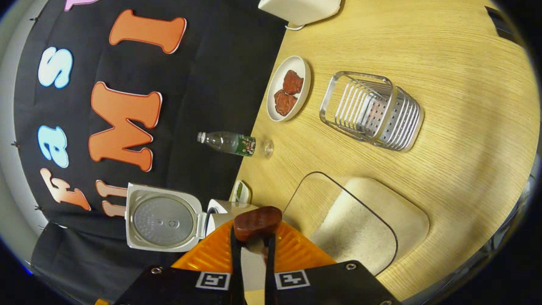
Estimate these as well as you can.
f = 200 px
> Checking: how far is the spot at 290,114 from my camera right now? Tell me briefly.
Depth: 18.9 inches.
> Please estimate how far the spot at 323,34 lies from the spot at 279,249. Answer in a sentence.
I get 20.7 inches.
> how far is it the spot at 336,175 to the spot at 382,51
Tell me briefly.
About 10.6 inches apart.
> Let me know the depth of the spot at 279,249. Tell me briefly.
Estimated at 3.8 inches.
